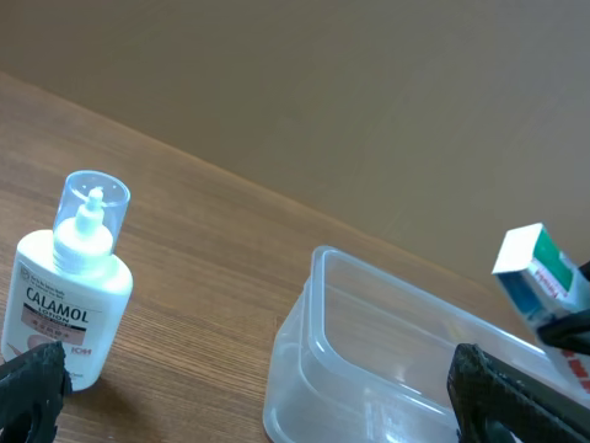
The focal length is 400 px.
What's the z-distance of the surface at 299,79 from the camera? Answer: about 54.9 cm
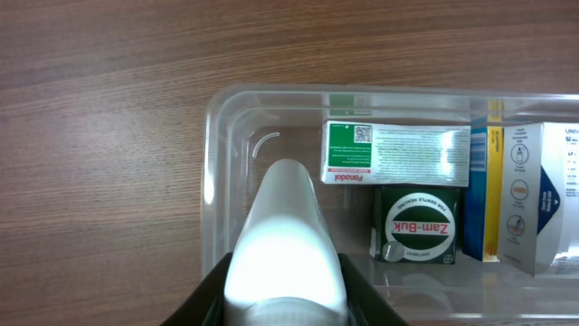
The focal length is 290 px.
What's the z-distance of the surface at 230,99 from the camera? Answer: about 16.5 cm
